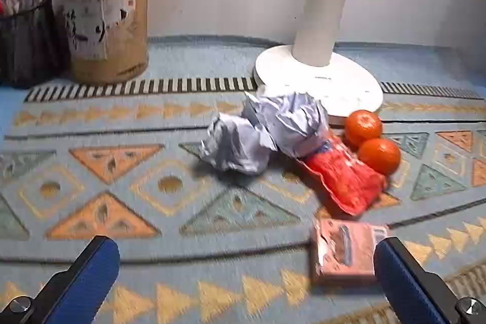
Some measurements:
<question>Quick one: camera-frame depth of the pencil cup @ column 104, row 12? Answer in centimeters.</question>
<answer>26.5 cm</answer>
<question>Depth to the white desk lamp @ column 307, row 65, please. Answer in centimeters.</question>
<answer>36.9 cm</answer>
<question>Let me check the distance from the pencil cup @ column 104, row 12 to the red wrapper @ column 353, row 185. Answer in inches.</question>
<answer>10.9 in</answer>
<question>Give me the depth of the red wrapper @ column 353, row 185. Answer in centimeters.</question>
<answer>23.1 cm</answer>
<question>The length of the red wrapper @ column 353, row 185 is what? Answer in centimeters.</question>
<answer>6.2 cm</answer>
